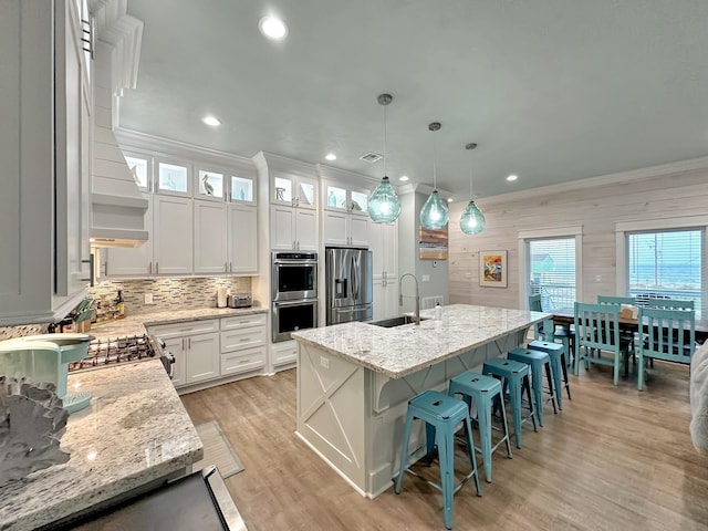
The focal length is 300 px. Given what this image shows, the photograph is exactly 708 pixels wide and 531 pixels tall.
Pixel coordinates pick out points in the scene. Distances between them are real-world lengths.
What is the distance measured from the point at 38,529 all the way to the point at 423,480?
1974 millimetres

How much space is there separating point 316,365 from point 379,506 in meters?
0.95

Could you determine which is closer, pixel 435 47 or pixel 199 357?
pixel 435 47

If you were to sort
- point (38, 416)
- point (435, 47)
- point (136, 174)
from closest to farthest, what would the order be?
1. point (38, 416)
2. point (435, 47)
3. point (136, 174)

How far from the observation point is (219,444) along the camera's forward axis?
2.46 meters

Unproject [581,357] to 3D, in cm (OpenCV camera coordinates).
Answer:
(297, 120, 389)

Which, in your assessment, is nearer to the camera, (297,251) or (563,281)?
(297,251)

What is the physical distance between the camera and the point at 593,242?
4.93 meters

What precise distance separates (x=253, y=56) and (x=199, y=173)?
6.77 feet

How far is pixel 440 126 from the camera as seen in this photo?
9.99 ft

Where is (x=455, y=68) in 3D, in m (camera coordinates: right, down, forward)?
(0.73, -1.42, 2.14)

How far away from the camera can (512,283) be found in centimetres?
589

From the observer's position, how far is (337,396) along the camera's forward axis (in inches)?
83.1

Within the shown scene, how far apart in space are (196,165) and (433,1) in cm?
311

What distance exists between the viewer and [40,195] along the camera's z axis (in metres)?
0.69

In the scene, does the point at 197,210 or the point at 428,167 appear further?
the point at 428,167

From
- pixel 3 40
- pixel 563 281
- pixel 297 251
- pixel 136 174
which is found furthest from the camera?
pixel 563 281

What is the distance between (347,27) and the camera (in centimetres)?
179

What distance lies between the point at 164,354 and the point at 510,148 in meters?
4.11

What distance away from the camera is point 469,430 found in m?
1.88

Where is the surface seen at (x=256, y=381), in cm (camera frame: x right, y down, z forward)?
(-123, 145, 376)

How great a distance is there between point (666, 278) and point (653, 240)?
58 centimetres

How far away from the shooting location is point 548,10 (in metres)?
1.67
